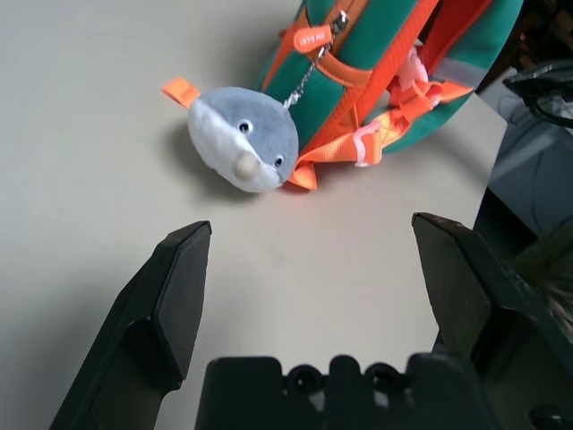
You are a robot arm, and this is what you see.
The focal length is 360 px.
the surface at (269, 145) / the surface at (514, 361) distance: 19 cm
distance camera to the surface at (453, 52): 27 cm
the surface at (503, 270) camera depth: 8 cm
distance camera to the surface at (269, 145): 23 cm
the surface at (503, 270) / the surface at (483, 357) distance: 2 cm
depth at the surface at (514, 361): 7 cm
the surface at (525, 313) range from camera: 7 cm
